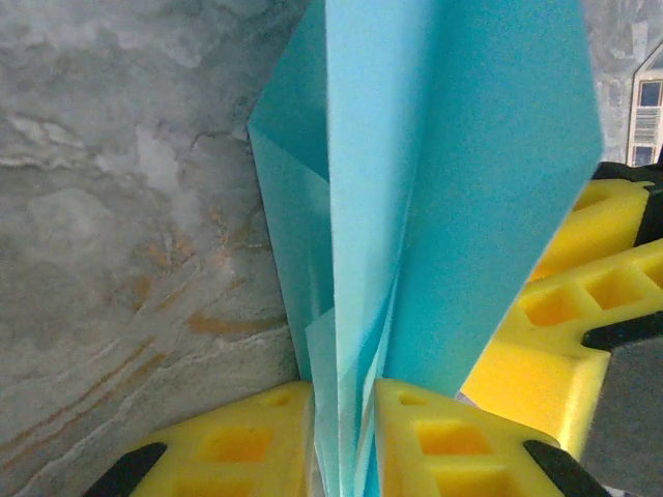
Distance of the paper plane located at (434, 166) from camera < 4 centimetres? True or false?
False.
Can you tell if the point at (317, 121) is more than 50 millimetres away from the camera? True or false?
True.
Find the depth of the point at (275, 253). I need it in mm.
78 millimetres.
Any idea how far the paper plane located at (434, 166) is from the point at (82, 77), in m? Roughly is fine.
0.06 metres.
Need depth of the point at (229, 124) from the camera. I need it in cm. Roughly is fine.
7 centimetres.
